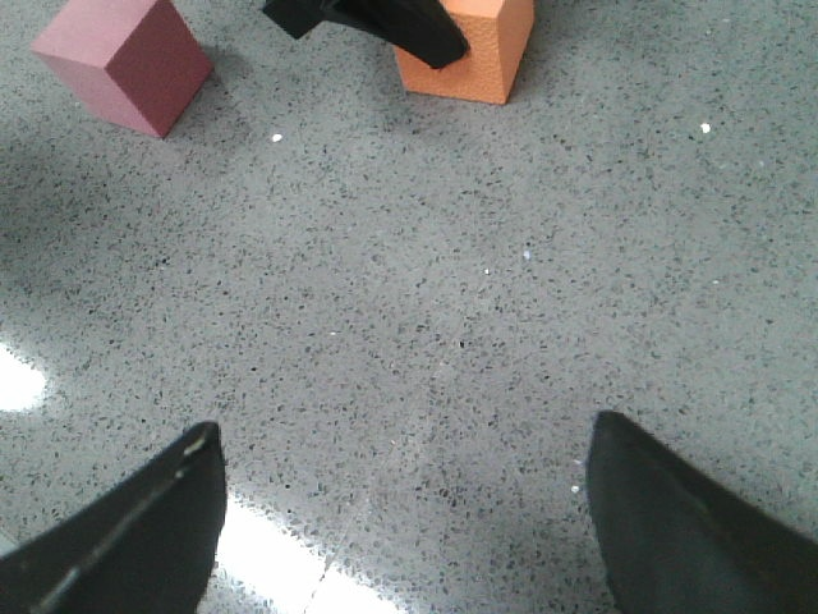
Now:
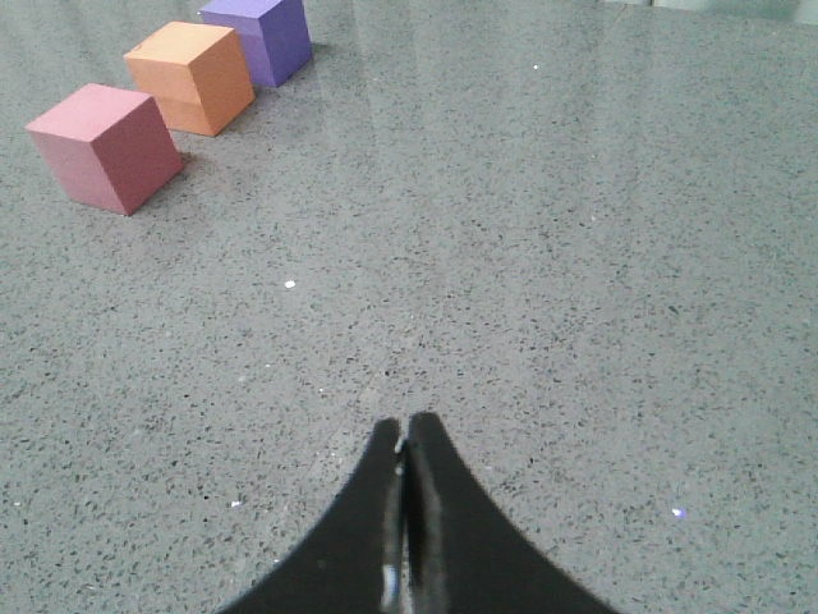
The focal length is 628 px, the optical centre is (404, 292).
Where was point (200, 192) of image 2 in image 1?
[235, 103]
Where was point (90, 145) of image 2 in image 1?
[105, 70]
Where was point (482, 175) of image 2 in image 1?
[565, 66]
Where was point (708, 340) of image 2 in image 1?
out of view
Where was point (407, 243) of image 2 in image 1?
[476, 169]
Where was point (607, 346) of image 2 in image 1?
[715, 308]
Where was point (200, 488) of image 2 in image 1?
[279, 473]
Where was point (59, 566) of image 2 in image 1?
hidden
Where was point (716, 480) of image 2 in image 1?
out of view
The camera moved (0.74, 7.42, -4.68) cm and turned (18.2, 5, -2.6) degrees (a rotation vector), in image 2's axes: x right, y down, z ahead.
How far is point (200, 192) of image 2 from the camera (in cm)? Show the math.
Same point in image 1: (235, 103)
Lens distortion: small
Without the rotation = (235, 103) rotated by (-18.2, -5, 2.6) degrees = (188, 297)
Parallax in y = 297 - 192 = 105 px
Pixels from centre = 297 - 292 = 5 px
Depth = (focal length * move down - pixels from centre * move ahead) / parallax = (628 * 7.42 - 5 * (-4.68)) / 105 = (4659.76 - (-23.4)) / 105 = 4683.16 / 105 = 44.6 cm
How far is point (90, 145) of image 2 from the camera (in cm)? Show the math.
Same point in image 1: (105, 70)
Lens distortion: small
Without the rotation = (105, 70) rotated by (-18.2, -5, 2.6) degrees = (62, 259)
Parallax in y = 259 - 145 = 114 px
Pixels from centre = 259 - 292 = -33 px
Depth = (focal length * move down - pixels from centre * move ahead) / parallax = (628 * 7.42 - (-33) * (-4.68)) / 114 = (4659.76 - 154.44) / 114 = 4505.32 / 114 = 39.5 cm
